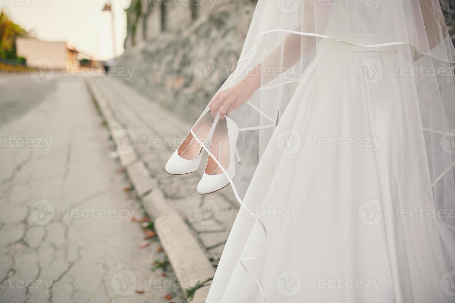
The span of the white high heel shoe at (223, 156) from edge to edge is 3.2 in.
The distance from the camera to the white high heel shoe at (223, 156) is 32.9 in.
